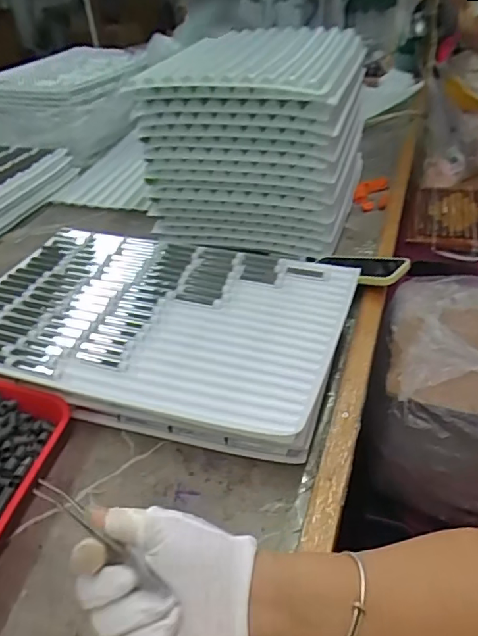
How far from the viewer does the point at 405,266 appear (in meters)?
0.732

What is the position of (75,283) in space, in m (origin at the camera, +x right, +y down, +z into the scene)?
(-0.229, -0.049, 0.705)

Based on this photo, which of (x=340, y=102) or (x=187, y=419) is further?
(x=340, y=102)

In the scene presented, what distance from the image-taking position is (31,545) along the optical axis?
1.547 feet

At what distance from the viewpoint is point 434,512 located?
105.4 cm

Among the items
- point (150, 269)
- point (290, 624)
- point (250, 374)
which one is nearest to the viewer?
point (290, 624)

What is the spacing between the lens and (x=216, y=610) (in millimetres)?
280

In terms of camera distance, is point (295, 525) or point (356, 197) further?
point (356, 197)

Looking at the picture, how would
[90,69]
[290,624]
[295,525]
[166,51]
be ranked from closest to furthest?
[290,624] → [295,525] → [90,69] → [166,51]

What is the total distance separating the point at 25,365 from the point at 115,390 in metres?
0.118

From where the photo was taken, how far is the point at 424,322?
100.5 centimetres

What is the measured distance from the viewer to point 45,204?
105.9cm

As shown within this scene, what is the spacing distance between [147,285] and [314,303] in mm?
228

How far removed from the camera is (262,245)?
0.850m

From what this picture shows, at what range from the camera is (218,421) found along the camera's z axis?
49.3cm

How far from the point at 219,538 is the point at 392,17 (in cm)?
203.8

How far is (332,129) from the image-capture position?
0.713 meters

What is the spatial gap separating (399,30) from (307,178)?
4.809 feet

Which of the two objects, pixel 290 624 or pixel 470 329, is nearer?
pixel 290 624

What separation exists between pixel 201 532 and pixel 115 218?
85.1cm

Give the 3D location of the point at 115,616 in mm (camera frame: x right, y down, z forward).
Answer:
(-70, 170, 286)

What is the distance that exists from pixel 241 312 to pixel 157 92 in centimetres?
35.6

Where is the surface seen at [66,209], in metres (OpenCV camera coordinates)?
(-0.367, -0.231, 1.074)
